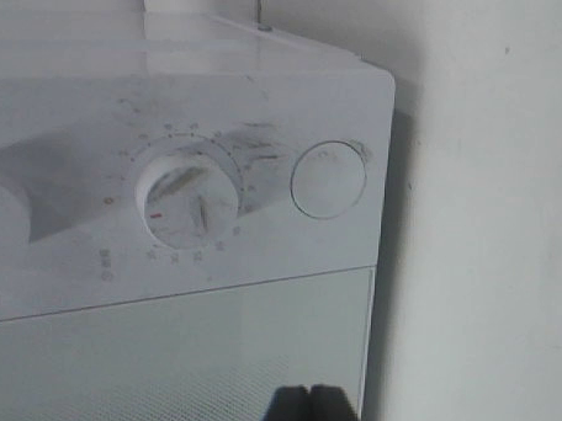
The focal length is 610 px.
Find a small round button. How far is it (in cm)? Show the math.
Pixel: (328, 177)
Opposite edges: (328, 142), (328, 218)
Span in the image = 218 - 142 = 76 px
Real span: about 3.4 cm
Depth = focal length * real span / span in the image = 610 * 3.4 / 76 = 27.3 cm
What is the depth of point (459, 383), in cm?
27.7
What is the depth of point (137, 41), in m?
0.30
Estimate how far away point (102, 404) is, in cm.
27.5
